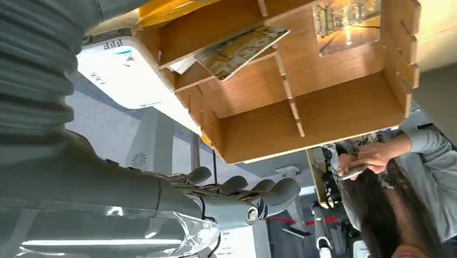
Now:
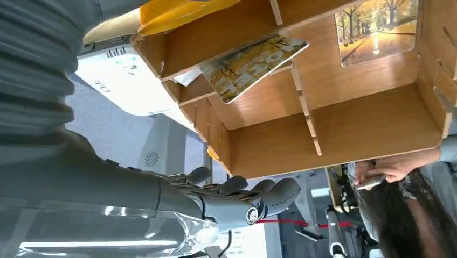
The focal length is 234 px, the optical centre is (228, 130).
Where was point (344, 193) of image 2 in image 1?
[329, 188]
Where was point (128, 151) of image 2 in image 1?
[113, 154]
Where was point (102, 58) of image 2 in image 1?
[99, 50]
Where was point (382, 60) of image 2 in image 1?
[354, 50]
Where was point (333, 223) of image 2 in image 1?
[319, 218]
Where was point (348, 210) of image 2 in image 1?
[333, 205]
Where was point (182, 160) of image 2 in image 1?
[169, 160]
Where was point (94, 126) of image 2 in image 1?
[78, 128]
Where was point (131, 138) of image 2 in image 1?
[117, 141]
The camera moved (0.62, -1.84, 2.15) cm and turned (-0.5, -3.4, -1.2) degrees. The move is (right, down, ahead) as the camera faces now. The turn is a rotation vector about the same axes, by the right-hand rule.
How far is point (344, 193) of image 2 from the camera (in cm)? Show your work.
Match in image 1: (329, 188)
Lens distortion: small
With the camera's turn undone = (329, 188) rotated by (0.5, 3.4, 1.2) degrees = (344, 190)
Shift in y = 190 - 193 = -3 px, too small to triangulate
Estimated depth ≈ 182.7 cm
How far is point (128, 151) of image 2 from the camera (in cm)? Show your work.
Match in image 1: (113, 154)
Lens distortion: small
With the camera's turn undone = (113, 154) rotated by (0.5, 3.4, 1.2) degrees = (129, 149)
Shift in y = 149 - 151 = -2 px, too small to triangulate
Estimated depth ≈ 272.6 cm
